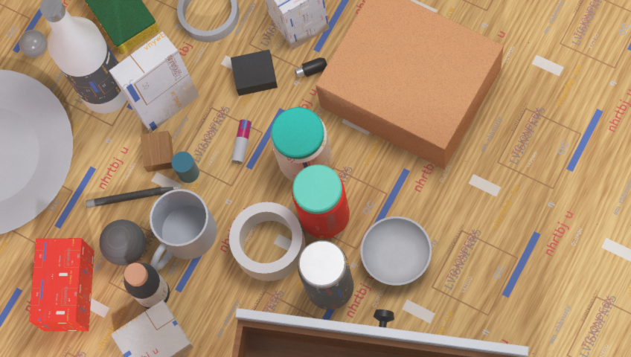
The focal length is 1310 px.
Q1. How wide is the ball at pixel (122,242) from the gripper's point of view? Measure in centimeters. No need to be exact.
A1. 7

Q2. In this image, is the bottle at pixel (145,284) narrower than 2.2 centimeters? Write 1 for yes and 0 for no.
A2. 0

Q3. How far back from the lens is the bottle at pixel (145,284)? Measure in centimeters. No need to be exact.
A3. 180

